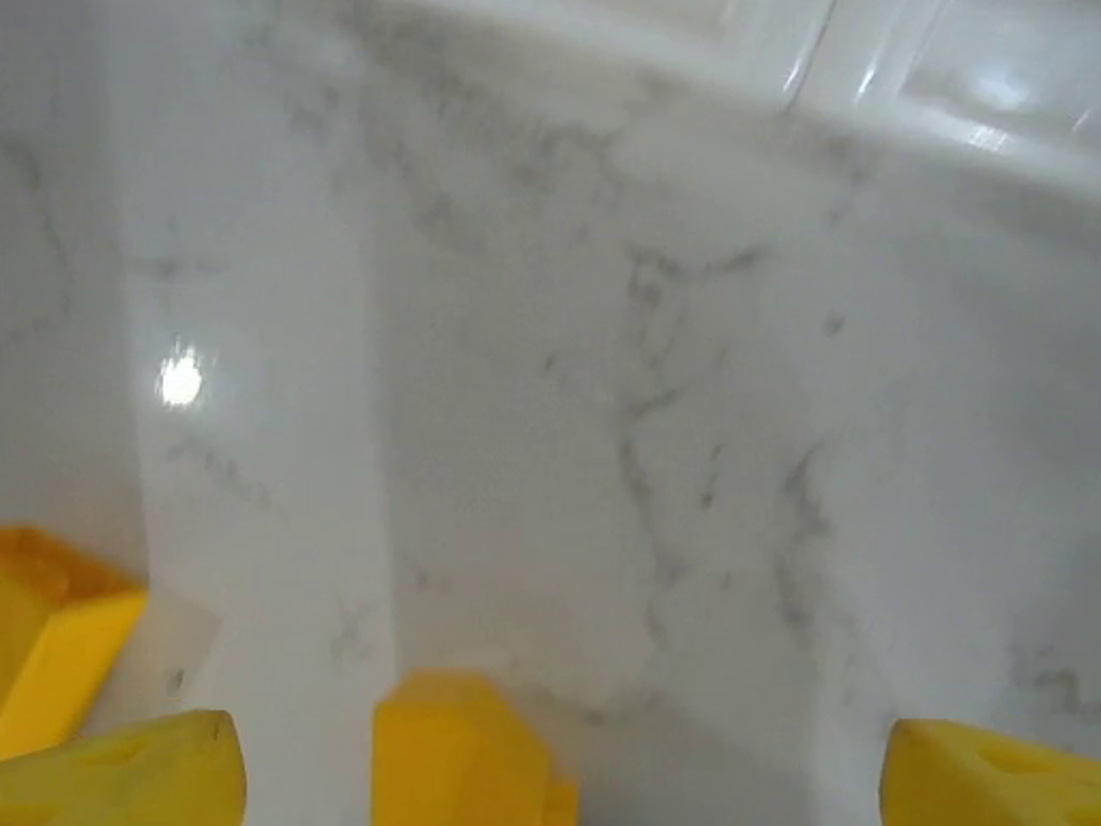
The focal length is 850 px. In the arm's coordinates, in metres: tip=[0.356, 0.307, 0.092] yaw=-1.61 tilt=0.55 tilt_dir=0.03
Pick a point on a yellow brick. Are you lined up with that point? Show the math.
Yellow brick: at (456, 788)
Spot straight below the gripper: (582, 657)
Gap right in the image: about -0.020 m
Gap up in the image: about -0.018 m
Image right, in the arm's axes = (cos(yaw), sin(yaw)) = (cos(-1.61), sin(-1.61)) = (-0.039, -0.999)
Image up, in the arm's axes = (-sin(yaw), cos(yaw)) = (0.999, -0.039)
Move = gap right * image right + gap up * image up = -0.020 * (-0.039, -0.999) + (-0.018) * (0.999, -0.039) = (-0.017, 0.021) m
Goal = tip + move = (0.356, 0.307) + (-0.017, 0.021) = (0.339, 0.328) m
Distance to move = sqrt((-0.017)^2 + 0.021^2) = 0.027 m
Lined up (within 0.02 m)? 0.027 >= 0.02, so no
